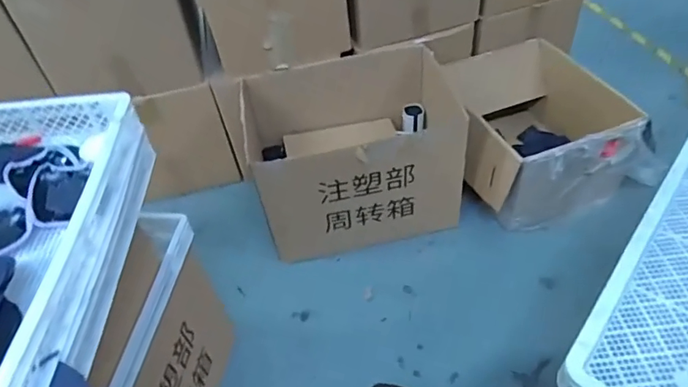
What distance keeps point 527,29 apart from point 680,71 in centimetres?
67.2

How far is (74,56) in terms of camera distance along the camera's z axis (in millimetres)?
1309

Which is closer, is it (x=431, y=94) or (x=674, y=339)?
(x=674, y=339)

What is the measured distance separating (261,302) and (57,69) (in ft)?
2.759

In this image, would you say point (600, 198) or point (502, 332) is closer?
point (502, 332)

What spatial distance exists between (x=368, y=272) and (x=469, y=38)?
77.1cm

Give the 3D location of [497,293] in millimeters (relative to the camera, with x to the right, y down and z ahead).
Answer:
(398, 259, 1266)

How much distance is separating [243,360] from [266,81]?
0.764 metres

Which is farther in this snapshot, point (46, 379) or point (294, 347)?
point (294, 347)

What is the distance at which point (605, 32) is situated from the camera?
197.6cm

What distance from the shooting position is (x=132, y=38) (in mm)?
1298

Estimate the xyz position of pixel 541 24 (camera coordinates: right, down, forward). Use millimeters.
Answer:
(623, -532, 1545)

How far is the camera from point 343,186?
124.2 cm

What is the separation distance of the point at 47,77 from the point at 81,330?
110.6 centimetres

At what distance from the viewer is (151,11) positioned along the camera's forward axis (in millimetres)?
1244

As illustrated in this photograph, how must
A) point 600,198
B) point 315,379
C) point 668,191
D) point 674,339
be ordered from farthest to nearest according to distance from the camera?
1. point 600,198
2. point 315,379
3. point 668,191
4. point 674,339

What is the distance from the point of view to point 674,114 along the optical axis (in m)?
1.744

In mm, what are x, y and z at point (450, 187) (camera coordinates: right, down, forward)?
(286, -16, 1311)

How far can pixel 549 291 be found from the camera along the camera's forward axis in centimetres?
123.9

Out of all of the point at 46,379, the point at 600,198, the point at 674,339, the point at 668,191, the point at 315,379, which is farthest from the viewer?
the point at 600,198

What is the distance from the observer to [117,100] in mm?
626

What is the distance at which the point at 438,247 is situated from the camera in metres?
1.367

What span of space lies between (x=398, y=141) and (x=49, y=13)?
36.33 inches
